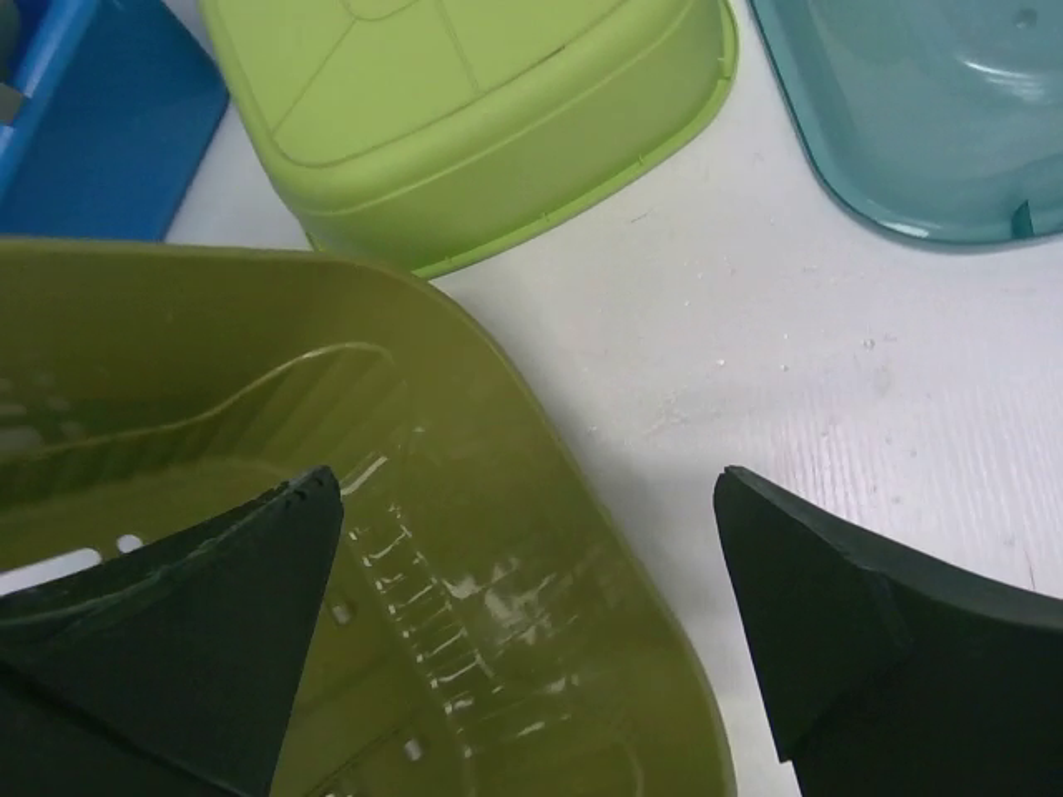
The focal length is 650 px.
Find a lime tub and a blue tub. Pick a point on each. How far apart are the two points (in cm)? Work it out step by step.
Lime tub: pixel (429, 133), depth ≈ 29.8 cm
Blue tub: pixel (105, 141), depth ≈ 34.9 cm
Offset across the image ≈ 18.7 cm
Depth offset = 34.9 − 29.8 = 5.1 cm
Total distance = √(offset across the image² + depth offset²) = √(18.7² + 5.1²) = 19.4 cm
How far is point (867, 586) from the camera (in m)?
0.083
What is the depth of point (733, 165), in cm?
33.8
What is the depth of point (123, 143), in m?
0.361
